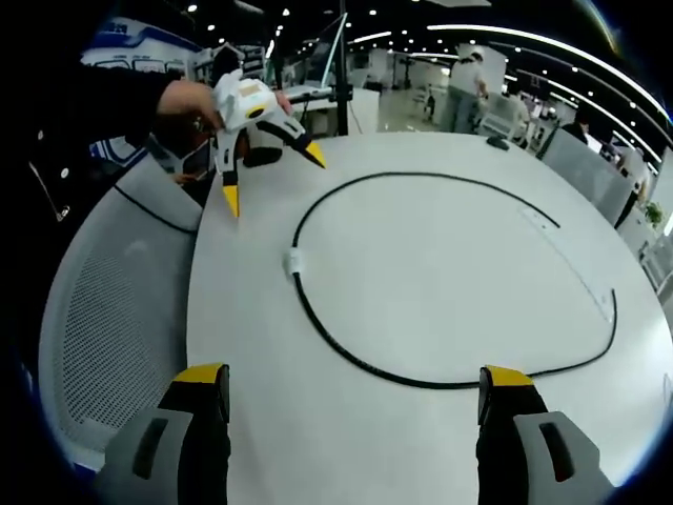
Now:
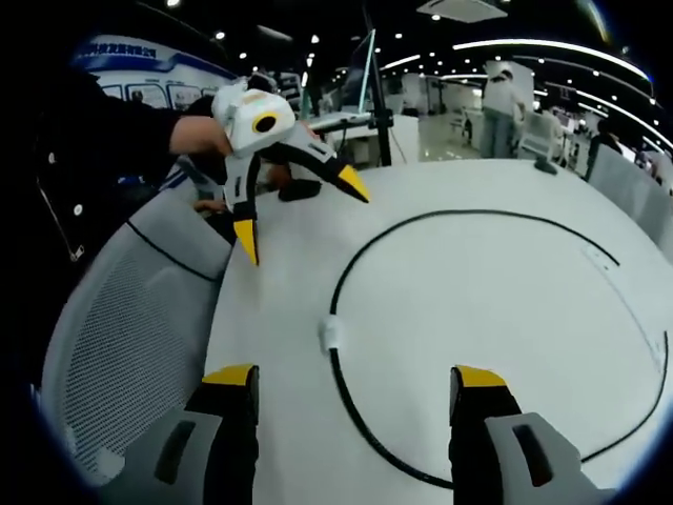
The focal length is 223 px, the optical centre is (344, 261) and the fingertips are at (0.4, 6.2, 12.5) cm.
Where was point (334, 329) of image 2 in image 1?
[296, 257]
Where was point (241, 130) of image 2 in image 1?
[237, 115]
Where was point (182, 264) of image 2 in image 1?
[163, 220]
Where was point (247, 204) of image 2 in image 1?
[233, 172]
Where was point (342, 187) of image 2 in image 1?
[306, 157]
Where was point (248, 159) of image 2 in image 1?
[235, 135]
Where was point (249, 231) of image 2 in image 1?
[234, 194]
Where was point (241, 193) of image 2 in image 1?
[229, 163]
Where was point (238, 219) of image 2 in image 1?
[226, 184]
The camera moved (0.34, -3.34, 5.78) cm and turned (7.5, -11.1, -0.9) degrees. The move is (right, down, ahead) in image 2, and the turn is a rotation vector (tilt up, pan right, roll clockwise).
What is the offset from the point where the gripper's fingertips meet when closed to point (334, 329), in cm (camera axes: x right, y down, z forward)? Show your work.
Same point in image 1: (296, 257)
Lens distortion: small
Corrected for the turn = (296, 257) rotated by (-7.5, 11.1, 0.9) degrees = (340, 286)
Parallax in y = 286 − 329 = -43 px
Pixels from centre = 286 − 261 = 25 px
Depth = (focal length × move down − pixels from centre × move ahead) ÷ parallax = (223 × (-3.34) − 25 × 5.78) ÷ (-43) = (-744.82 − 144.5) ÷ (-43) = -889.32 ÷ (-43) = 20.7 cm
Right of the camera ≈ -1.0 cm
Down from the camera ≈ 6.5 cm
From the fingertips = (right, down, depth) − fingertips = (-1.0, 6.5, 20.7) − (0.4, 6.2, 12.5) = (-1.4, 0.3, 8.2) cm
Would closing now pinch that exact spot? no
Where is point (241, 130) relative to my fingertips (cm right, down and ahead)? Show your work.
Same point in image 1: (237, 115)
Lens distortion: too large to triangulate
Depth by eye ≈ 17.7 cm
Right of the camera ≈ -10.2 cm
Down from the camera ≈ -13.0 cm
From the fingertips = (right, down, depth) − fingertips = (-10.2, -13.0, 17.7) − (0.4, 6.2, 12.5) = (-10.6, -19.2, 5.2) cm
Would closing now pinch that exact spot? no
